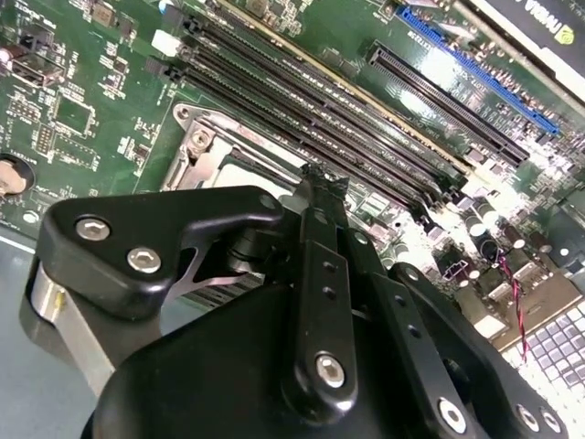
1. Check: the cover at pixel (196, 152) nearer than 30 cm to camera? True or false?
True
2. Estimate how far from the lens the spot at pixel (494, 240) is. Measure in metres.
0.195 m
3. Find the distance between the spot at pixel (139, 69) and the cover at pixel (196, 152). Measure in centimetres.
4.3 cm
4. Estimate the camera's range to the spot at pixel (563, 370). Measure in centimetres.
17.4 cm
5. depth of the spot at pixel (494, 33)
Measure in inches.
3.4 in
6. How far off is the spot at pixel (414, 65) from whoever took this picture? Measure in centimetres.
15.5 cm
